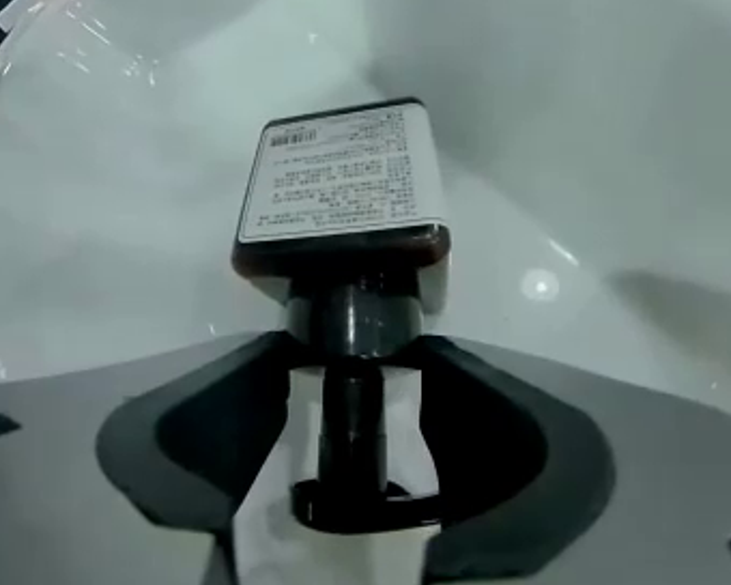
> Point to the white printed label, then give the depth in cm.
336,179, 8.9 centimeters
> Where along the depth axis is the surface at 127,22, counting from the camera (cm)?
About 19.2 centimeters
> Ranking the surface at 491,143 and the surface at 211,147 by distance from the camera, which comes out farther?
The surface at 211,147
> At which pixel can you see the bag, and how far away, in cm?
Not visible
